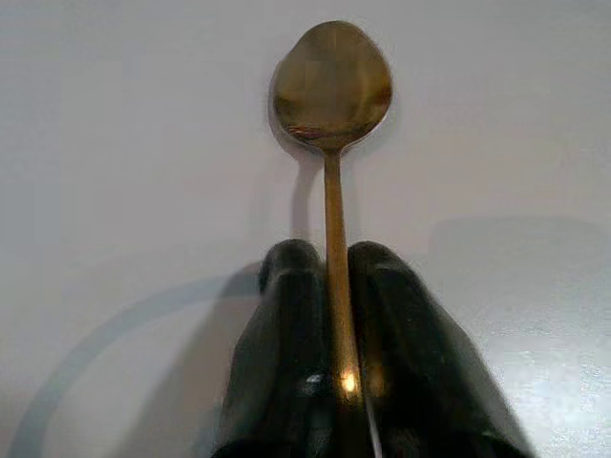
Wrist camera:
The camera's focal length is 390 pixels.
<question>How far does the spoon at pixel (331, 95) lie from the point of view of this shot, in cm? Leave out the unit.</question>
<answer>11.8</answer>
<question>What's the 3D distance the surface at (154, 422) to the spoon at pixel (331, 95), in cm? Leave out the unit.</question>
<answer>10.2</answer>
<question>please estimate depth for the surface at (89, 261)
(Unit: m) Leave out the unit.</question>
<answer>0.111</answer>
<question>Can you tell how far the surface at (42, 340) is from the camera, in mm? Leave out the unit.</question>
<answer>104</answer>
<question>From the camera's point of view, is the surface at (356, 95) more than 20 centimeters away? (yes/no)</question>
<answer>No.</answer>
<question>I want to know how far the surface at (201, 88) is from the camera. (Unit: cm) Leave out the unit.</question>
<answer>13.3</answer>
